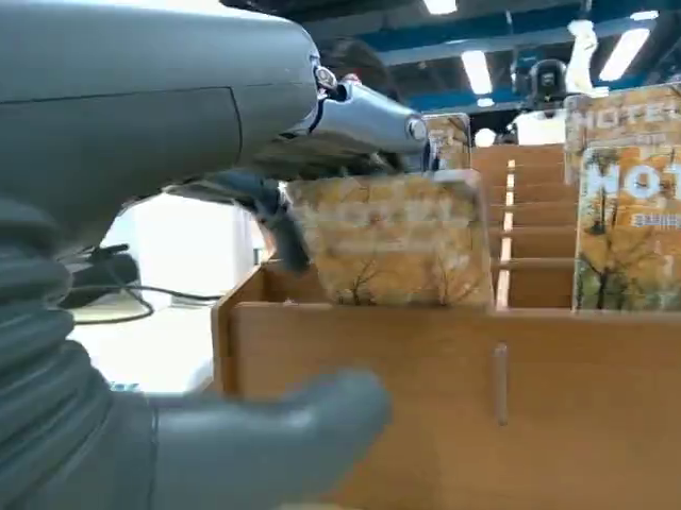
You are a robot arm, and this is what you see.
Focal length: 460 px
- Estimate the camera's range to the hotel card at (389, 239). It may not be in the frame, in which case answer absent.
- 13.2 cm from the camera.
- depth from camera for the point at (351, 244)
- Estimated at 13.7 cm.
